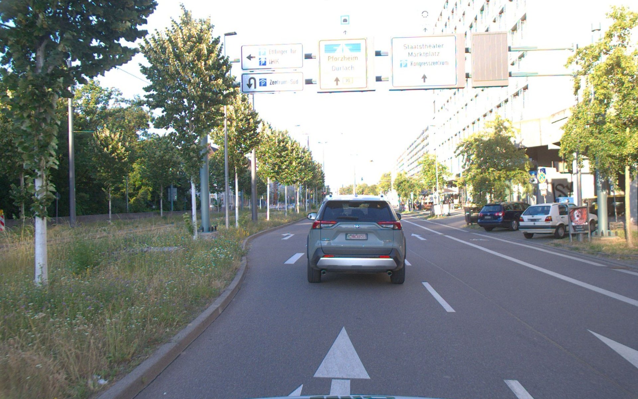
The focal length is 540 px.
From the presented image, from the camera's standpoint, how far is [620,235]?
1985 centimetres

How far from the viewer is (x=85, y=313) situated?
6061mm

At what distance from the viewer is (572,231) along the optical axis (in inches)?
749

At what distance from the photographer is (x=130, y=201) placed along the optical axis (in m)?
74.5

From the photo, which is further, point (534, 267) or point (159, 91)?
point (159, 91)

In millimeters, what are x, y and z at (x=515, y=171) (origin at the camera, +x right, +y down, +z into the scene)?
(11500, -1406, 32322)

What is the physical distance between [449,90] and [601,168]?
232 inches

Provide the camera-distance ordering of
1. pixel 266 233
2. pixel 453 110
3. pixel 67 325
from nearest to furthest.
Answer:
1. pixel 67 325
2. pixel 266 233
3. pixel 453 110

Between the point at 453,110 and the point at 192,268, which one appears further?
the point at 453,110

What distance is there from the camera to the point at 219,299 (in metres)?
8.07

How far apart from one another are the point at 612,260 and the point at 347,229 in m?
9.35

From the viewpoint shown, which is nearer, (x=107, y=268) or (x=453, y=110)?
(x=107, y=268)

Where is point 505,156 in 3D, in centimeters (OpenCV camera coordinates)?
(1083, -224, 3198)

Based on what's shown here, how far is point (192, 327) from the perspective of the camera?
5982 millimetres

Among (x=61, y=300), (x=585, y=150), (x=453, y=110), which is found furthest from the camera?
(x=453, y=110)

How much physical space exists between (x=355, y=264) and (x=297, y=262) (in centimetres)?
562

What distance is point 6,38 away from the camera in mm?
6875

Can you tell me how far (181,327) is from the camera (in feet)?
20.4

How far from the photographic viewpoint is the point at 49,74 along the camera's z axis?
7.37 meters

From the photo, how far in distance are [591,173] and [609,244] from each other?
89.6 inches

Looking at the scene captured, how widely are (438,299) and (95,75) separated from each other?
621 cm

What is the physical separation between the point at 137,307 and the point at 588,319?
580 cm

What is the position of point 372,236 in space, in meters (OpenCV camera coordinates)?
(0.80, 0.63, 8.89)
